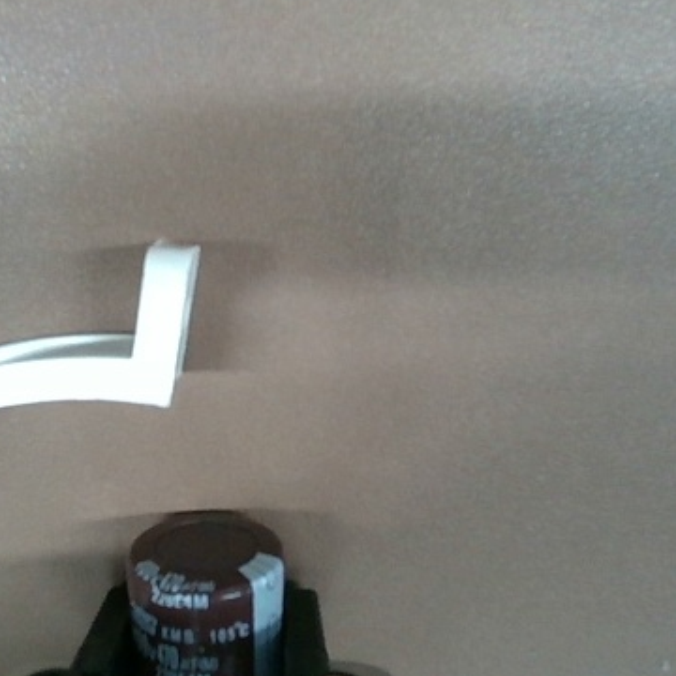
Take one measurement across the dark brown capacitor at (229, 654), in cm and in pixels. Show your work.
True size ≈ 2.6 cm
Edges: (138, 654), (280, 654)
Size in the image = 280 - 138 = 142 px
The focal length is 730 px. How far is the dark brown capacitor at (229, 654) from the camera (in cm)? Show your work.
Distance from the camera = focal length · true size / size in the image = 730 · 2.6 / 142 = 13.4 cm
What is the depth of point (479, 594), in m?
0.160
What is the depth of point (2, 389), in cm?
11.8
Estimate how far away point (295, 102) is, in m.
0.128
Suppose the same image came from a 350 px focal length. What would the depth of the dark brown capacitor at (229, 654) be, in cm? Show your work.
Distance from the camera = focal length · true size / size in the image = 350 · 2.6 / 142 = 6.4 cm
